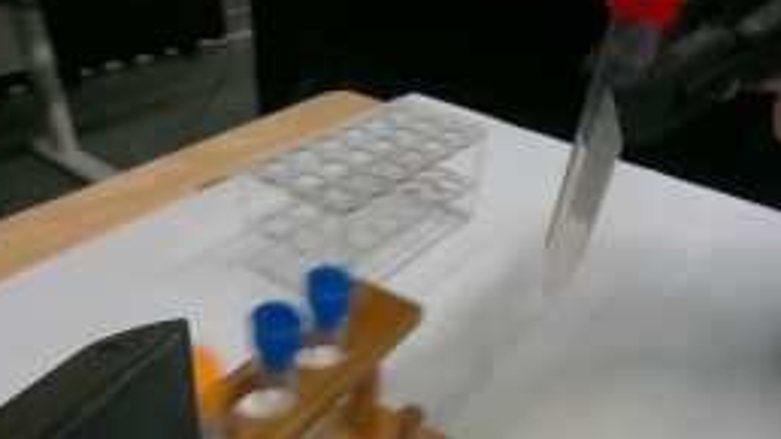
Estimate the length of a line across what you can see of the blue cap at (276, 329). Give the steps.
Physical size ~ 2.2 cm
Edge pixels: (276, 301), (276, 370)
Size in the image = 370 - 301 = 69 px
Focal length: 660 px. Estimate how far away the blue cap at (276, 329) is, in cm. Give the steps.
Depth = focal length * physical size / size in the image = 660 * 2.2 / 69 = 21.0 cm
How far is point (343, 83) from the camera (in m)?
1.599
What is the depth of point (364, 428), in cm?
30.5
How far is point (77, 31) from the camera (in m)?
2.090
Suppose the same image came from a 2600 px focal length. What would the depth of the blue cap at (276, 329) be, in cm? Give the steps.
Depth = focal length * physical size / size in the image = 2600 * 2.2 / 69 = 82.9 cm
